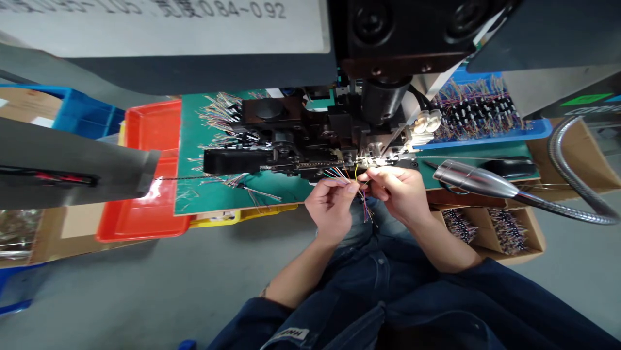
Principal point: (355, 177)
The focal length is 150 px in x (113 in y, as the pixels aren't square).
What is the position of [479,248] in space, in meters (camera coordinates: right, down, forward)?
(0.757, 0.578, 0.933)

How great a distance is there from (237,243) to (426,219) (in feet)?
4.342

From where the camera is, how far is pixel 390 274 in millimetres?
305

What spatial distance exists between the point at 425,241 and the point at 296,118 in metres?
0.307

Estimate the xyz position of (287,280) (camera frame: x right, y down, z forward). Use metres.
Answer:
(-0.120, 0.241, 0.268)

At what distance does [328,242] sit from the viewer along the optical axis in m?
0.242

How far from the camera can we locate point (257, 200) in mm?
327

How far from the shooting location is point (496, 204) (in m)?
0.500

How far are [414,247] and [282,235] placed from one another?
914 millimetres

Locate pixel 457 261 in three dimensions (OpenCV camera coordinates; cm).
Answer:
(18.1, 19.8, 27.1)

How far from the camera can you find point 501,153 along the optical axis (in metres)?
0.361

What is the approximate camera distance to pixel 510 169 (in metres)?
0.346

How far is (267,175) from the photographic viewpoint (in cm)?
34.0

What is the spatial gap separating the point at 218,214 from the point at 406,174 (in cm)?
60.0

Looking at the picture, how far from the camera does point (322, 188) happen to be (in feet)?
0.739

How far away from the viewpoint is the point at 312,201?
0.750 feet

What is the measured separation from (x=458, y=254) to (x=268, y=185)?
40.6cm

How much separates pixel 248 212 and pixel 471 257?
0.672 m
